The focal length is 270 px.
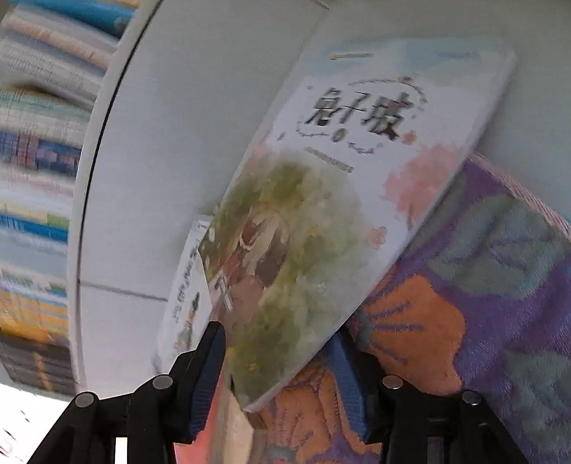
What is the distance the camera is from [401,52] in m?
0.127

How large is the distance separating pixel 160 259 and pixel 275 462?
324 mm

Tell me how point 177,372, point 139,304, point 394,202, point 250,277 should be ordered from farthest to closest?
point 139,304 → point 250,277 → point 394,202 → point 177,372

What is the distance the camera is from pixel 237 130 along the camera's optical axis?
31.8 centimetres

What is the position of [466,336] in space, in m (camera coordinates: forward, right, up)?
(0.068, 0.057, -0.031)

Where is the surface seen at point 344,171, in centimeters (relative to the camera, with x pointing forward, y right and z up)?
(13.2, 2.9, 3.0)

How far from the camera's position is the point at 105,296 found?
36.3 cm

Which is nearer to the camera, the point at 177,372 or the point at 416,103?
the point at 177,372

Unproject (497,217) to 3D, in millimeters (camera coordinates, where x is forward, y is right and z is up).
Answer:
(70, 69, 7)

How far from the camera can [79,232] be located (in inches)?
11.86

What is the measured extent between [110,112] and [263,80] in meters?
0.183

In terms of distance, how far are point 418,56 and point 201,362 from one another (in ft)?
0.566

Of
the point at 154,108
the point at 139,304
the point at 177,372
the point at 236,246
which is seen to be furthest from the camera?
the point at 139,304

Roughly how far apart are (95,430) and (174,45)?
1.095 ft

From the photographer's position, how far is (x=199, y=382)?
69 mm

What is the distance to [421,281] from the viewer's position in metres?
0.088

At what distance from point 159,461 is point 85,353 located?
0.554m

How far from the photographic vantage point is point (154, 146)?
0.958 ft

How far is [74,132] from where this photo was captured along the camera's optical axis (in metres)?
0.273

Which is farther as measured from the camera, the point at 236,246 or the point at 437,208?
the point at 236,246

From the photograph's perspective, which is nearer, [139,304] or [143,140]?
[143,140]

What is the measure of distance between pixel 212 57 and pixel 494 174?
0.985 feet

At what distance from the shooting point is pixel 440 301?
80mm
